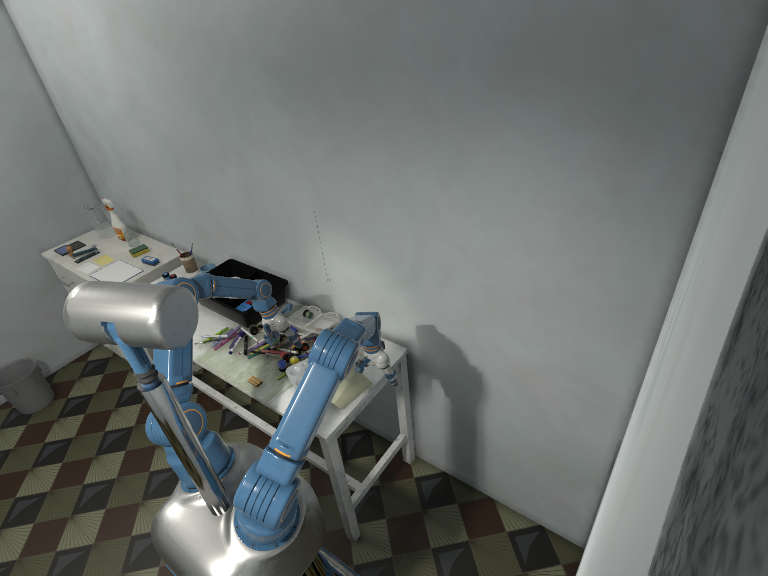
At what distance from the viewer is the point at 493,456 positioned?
1954 mm

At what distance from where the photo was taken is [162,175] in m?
2.371

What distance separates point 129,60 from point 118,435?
6.543ft

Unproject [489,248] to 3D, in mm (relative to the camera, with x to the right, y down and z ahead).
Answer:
(322, -121, 1395)

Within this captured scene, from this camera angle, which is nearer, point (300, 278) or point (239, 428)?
point (300, 278)

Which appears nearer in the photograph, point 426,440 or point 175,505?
point 175,505

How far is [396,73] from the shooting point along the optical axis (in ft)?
4.161

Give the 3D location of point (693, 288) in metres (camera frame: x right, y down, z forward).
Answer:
(0.039, 0.000, 0.058)

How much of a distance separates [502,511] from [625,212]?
1.546m

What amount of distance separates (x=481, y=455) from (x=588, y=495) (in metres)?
0.445

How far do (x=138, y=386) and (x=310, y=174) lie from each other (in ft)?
3.402

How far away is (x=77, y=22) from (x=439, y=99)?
6.233 feet

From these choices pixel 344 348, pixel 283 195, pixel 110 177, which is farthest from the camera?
pixel 110 177

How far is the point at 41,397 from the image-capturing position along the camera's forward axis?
2829 millimetres

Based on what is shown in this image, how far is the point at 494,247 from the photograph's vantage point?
4.534ft

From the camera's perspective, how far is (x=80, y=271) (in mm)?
2597

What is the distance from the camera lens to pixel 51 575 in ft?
6.660

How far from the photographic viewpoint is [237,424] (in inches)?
103.06

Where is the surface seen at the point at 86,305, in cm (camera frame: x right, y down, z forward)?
(-51.6, 3.0, 79.3)

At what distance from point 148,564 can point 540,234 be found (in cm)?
216.2

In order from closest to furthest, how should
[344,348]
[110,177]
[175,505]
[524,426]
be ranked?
1. [344,348]
2. [175,505]
3. [524,426]
4. [110,177]

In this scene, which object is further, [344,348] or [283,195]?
[283,195]

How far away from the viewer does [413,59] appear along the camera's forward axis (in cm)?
121.7
